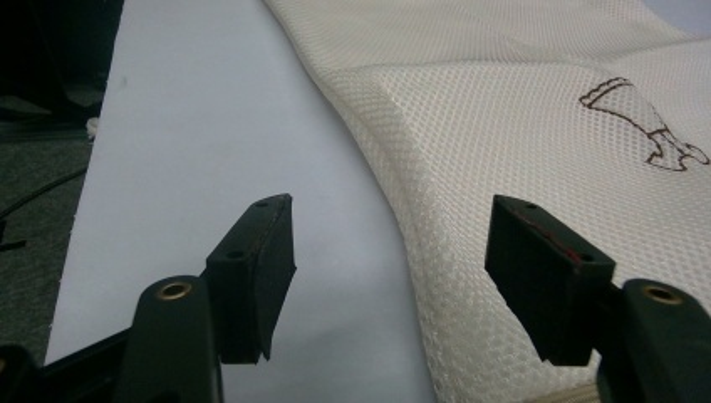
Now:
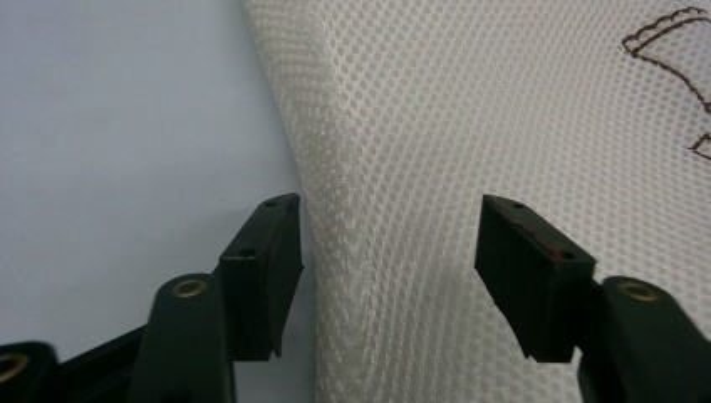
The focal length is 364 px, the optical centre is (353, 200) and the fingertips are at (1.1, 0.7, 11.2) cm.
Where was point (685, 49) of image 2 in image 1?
[622, 101]
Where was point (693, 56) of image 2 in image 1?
[629, 105]
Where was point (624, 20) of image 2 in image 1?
[577, 87]
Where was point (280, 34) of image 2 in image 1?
[355, 90]
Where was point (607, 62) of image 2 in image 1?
[573, 112]
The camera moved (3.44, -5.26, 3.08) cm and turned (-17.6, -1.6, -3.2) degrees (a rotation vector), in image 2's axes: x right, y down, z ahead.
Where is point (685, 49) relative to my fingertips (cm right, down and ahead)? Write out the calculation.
Match in image 1: (622, 101)
Lens distortion: small
Without the rotation = (622, 101) rotated by (17.6, 1.6, 3.2) degrees = (688, -20)
Parallax in y = -20 − 49 = -69 px
Pixels from centre = -20 − 200 = -220 px
Depth = (focal length × move down − pixels from centre × move ahead) ÷ parallax = (364 × (-5.26) − (-220) × 3.08) ÷ (-69) = (-1914.64 − (-677.6)) ÷ (-69) = -1237.04 ÷ (-69) = 17.9 cm
Right of the camera = (x − centre x) × depth ÷ focal length = (685 − 353) × 17.9 ÷ 364 = 16.3 cm
Down from the camera = (y − centre y) × depth ÷ focal length = (49 − 200) × 17.9 ÷ 364 = -7.4 cm
Offset = (right, down, depth) − fingertips = (16.3, -7.4, 17.9) − (1.1, 0.7, 11.2) = (15.2, -8.1, 6.7) cm
Between the fingers? no
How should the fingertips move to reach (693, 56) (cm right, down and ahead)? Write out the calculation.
Match in image 1: (629, 105)
Lens distortion: small
Without the rotation = (629, 105) rotated by (17.6, 1.6, 3.2) degrees = (694, -14)
Parallax in y = -14 − 56 = -70 px
Pixels from centre = -14 − 200 = -214 px
Depth = (focal length × move down − pixels from centre × move ahead) ÷ parallax = (364 × (-5.26) − (-214) × 3.08) ÷ (-70) = (-1914.64 − (-659.12)) ÷ (-70) = -1255.52 ÷ (-70) = 17.9 cm
Right of the camera = (x − centre x) × depth ÷ focal length = (693 − 353) × 17.9 ÷ 364 = 16.7 cm
Down from the camera = (y − centre y) × depth ÷ focal length = (56 − 200) × 17.9 ÷ 364 = -7.1 cm
Offset = (right, down, depth) − fingertips = (16.7, -7.1, 17.9) − (1.1, 0.7, 11.2) = (15.6, -7.8, 6.7) cm
Between the fingers? no
